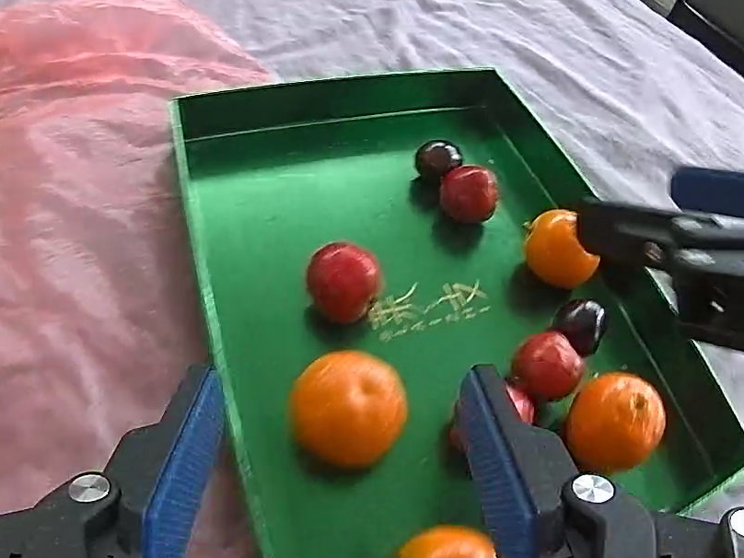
Question: Would the red fruit at <345, 282> make it through a 7 centimetres-wide passage? Yes or no?
Answer: yes

Question: hey which is further back, the red fruit at <345, 282> or the green tray at <284, 170>
Answer: the green tray

